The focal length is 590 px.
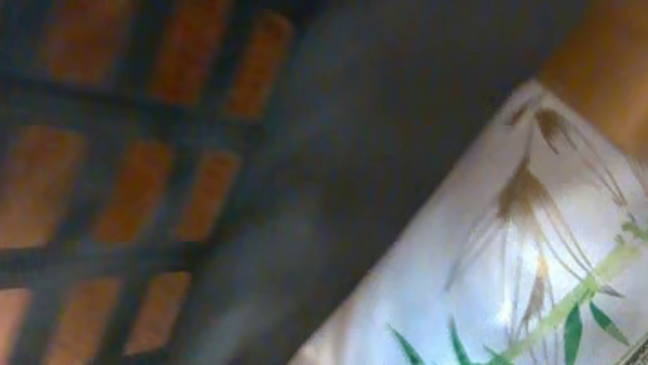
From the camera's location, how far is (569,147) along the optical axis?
0.10 metres

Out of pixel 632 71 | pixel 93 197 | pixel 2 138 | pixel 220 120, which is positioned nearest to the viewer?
pixel 632 71

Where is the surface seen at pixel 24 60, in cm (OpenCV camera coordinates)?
(-5.8, -2.3, 12.4)

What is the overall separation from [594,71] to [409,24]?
70mm

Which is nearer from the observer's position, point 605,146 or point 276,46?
point 605,146

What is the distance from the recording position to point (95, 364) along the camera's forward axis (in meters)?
0.17

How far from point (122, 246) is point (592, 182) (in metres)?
0.12

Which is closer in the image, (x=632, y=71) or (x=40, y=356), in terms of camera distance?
(x=632, y=71)

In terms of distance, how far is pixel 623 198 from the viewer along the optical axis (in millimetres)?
94

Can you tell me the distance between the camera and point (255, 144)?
0.18m

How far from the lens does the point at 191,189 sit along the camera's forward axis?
17.1cm

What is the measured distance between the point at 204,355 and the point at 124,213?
5.9 centimetres

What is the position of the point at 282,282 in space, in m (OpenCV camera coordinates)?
(-0.012, 0.031, 0.181)

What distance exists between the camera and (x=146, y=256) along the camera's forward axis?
0.17 metres

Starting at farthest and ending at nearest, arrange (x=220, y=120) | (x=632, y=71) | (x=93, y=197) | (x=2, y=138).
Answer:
(x=220, y=120)
(x=93, y=197)
(x=2, y=138)
(x=632, y=71)

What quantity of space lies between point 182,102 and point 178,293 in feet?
0.20

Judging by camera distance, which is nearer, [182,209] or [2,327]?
[2,327]

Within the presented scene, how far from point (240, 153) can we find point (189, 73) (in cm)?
3.1

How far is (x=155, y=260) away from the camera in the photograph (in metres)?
0.17

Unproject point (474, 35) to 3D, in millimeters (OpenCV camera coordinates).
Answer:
(40, -38, 153)

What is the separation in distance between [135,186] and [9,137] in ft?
0.11

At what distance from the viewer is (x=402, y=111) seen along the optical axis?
0.16m

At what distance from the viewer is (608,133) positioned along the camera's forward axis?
0.315ft
